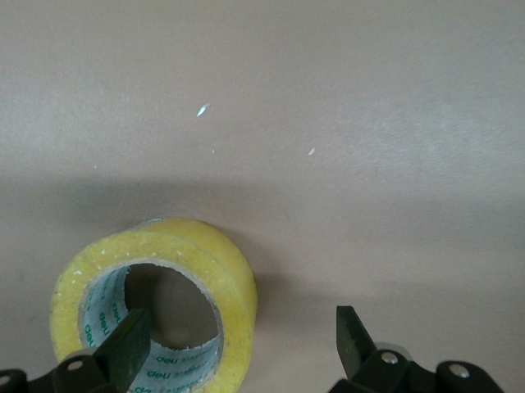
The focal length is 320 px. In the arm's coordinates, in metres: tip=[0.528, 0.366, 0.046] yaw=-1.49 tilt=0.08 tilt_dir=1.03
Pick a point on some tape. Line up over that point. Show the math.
Tape: at (88, 303)
Where the gripper would land: (243, 313)
Gap right in the picture: about -0.078 m
Gap up in the picture: about 0.007 m
Picture right, in the arm's axes = (cos(yaw), sin(yaw)) = (cos(-1.49), sin(-1.49)) = (0.081, -0.997)
Picture up, in the arm's axes = (-sin(yaw), cos(yaw)) = (0.997, 0.081)
Move = gap right * picture right + gap up * picture up = -0.078 * (0.081, -0.997) + 0.007 * (0.997, 0.081) = (0.001, 0.078) m
Target = tip + move = (0.528, 0.366) + (0.001, 0.078) = (0.529, 0.444) m
Length of the move = sqrt(0.001^2 + 0.078^2) = 0.078 m
Lined up before the move (within 0.02 m)? 0.078 >= 0.02, so no
